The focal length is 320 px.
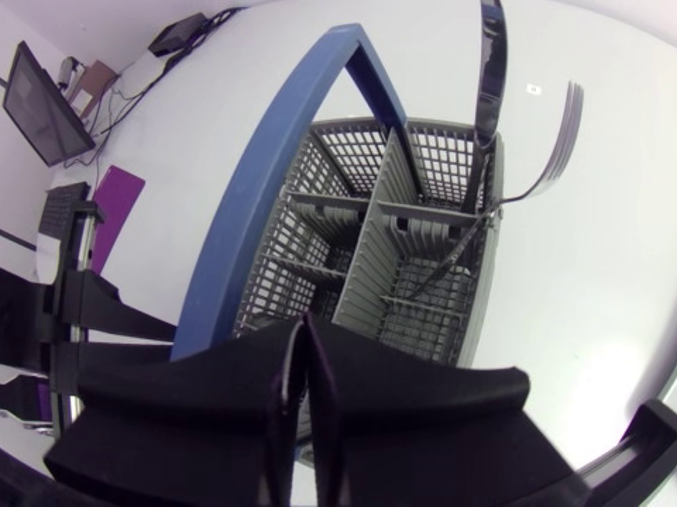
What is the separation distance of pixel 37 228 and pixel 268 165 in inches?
113.78

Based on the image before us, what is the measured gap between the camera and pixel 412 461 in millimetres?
33

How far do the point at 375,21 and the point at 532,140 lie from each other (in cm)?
34.2

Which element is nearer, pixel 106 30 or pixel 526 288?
pixel 526 288

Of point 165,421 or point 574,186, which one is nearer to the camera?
point 165,421

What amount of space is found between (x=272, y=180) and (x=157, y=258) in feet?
1.412

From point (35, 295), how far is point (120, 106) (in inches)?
40.13

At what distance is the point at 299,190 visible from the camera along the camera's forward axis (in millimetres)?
249

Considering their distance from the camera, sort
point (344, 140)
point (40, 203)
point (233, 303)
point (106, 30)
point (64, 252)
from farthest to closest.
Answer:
point (40, 203)
point (106, 30)
point (344, 140)
point (64, 252)
point (233, 303)

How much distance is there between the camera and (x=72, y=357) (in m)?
0.115

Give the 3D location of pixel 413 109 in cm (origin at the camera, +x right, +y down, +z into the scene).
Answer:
(9.3, -17.1, 34.9)

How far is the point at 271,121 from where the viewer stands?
0.101m

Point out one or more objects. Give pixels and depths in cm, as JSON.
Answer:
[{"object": "dark utensil", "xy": [494, 57], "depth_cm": 12.9}, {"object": "metal fork", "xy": [566, 134], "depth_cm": 10.5}]

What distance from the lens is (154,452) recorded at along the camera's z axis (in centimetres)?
2.9

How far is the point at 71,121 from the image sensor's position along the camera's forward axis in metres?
0.540

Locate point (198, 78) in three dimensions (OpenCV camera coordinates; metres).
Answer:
(-0.315, -0.402, 0.603)

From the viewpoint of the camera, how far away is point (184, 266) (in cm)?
40.6

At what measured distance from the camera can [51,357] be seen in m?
0.109
